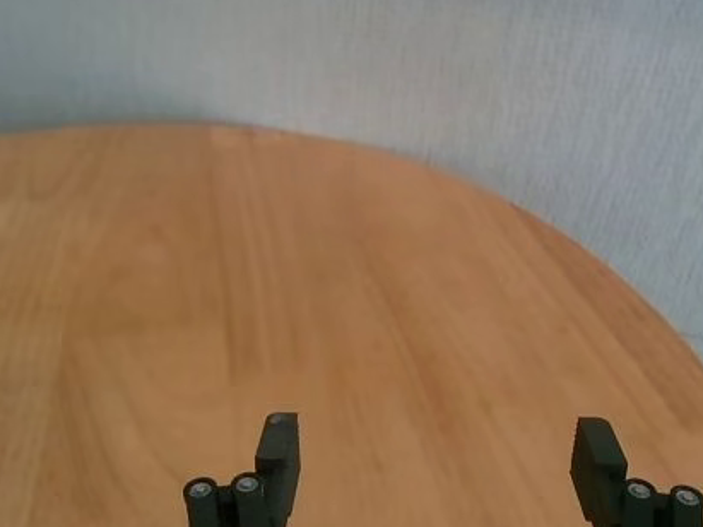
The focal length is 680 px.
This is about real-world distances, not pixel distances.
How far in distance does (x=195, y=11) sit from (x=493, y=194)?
0.841 ft

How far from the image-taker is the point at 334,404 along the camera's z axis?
30.2 cm

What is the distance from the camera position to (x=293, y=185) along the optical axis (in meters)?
0.46

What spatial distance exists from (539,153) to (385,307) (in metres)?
0.20

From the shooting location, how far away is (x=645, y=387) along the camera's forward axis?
1.036ft

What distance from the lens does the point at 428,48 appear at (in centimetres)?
46.5

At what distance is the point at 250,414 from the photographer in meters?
0.30

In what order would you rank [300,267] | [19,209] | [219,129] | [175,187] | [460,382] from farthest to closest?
[219,129] → [175,187] → [19,209] → [300,267] → [460,382]

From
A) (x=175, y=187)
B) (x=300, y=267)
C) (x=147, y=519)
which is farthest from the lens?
(x=175, y=187)

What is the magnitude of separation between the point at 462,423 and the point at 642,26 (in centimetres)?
28.6

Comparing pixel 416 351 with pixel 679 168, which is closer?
pixel 416 351

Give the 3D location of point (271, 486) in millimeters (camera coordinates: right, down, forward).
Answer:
(-17, 48, 148)

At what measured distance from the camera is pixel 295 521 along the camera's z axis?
0.833 feet

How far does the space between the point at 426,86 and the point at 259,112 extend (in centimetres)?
13.6

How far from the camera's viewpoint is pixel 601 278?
386 mm

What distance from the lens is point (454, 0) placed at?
442mm

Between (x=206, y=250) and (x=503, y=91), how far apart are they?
23.2cm

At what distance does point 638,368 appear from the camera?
326 millimetres

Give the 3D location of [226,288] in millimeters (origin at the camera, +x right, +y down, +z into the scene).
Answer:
(-66, 13, 367)

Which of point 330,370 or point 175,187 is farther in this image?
point 175,187

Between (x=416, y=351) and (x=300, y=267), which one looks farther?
(x=300, y=267)

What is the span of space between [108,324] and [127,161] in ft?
0.57

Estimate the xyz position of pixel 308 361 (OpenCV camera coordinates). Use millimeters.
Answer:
(-20, 47, 323)
